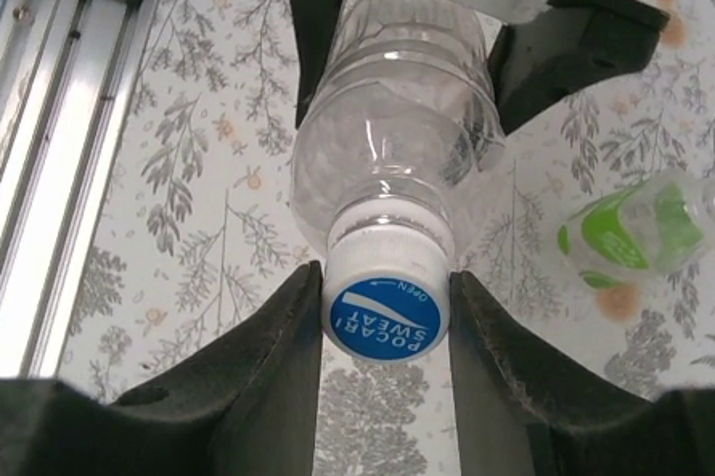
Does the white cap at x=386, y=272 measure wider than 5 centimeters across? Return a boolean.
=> false
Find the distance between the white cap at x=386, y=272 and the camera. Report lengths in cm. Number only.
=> 13.4
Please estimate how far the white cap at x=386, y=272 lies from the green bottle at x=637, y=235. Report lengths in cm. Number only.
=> 29.9
